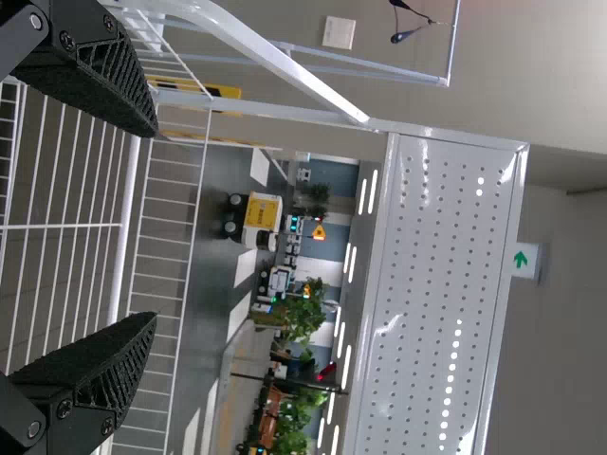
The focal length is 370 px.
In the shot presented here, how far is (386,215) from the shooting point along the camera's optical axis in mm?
502

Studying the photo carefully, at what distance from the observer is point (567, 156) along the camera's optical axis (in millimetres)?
1565

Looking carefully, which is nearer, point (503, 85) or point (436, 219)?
point (436, 219)

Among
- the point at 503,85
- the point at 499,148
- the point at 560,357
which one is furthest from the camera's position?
the point at 560,357

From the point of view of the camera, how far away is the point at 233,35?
288mm

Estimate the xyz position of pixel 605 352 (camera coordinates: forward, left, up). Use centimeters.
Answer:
(181.3, -148.7, -63.2)

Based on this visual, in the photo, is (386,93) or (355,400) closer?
(355,400)

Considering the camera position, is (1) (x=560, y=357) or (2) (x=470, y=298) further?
(1) (x=560, y=357)

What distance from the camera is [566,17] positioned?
1469 mm

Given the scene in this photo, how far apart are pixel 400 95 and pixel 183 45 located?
3.029ft

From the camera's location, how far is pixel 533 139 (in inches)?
57.78

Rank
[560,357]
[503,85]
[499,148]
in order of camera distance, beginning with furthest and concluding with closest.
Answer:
1. [560,357]
2. [503,85]
3. [499,148]

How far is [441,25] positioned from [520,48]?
0.33 m

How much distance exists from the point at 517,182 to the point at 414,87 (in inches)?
43.94

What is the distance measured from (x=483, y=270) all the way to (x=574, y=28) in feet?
5.00

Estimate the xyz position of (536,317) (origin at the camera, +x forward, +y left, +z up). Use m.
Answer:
(2.351, -1.487, -0.595)

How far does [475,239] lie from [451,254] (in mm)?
38

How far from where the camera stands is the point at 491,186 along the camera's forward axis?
501 millimetres

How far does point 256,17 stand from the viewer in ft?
5.03

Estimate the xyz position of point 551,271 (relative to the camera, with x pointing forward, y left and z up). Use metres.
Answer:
(2.283, -1.538, -0.296)

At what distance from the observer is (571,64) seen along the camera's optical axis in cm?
146.3

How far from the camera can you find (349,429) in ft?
1.66

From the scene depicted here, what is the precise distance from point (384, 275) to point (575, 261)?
215.6 cm
